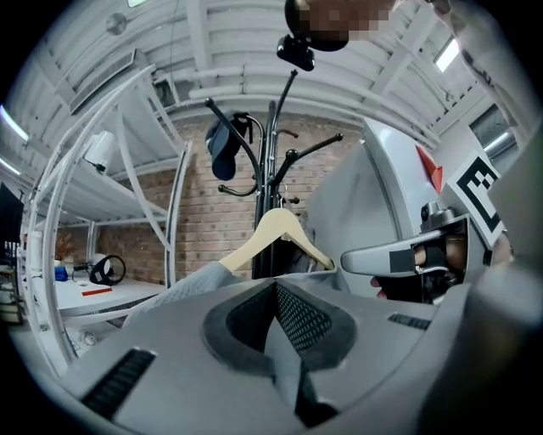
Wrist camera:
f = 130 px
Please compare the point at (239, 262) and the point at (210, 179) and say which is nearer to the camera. point at (239, 262)
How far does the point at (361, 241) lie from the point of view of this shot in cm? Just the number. 33.5
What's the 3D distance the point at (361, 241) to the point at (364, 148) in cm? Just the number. 27.4
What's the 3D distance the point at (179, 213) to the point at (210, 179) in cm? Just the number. 31.3
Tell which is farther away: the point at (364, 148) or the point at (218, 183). point at (218, 183)
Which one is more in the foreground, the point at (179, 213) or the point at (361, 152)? point at (361, 152)
